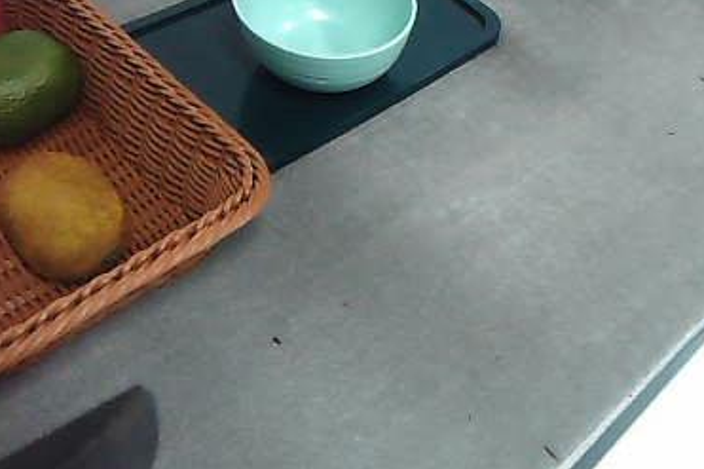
Q1. How far is the green fruit at (16, 84) from me, looking through this camera?
A: 82.3 centimetres B: 27.9 centimetres C: 47.9 centimetres
A1. C: 47.9 centimetres

Q2. how far left or right do the fingers have to go to be in line with the green fruit at (16, 84)
A: left 25.7 centimetres B: right 25.7 centimetres
A2. A: left 25.7 centimetres

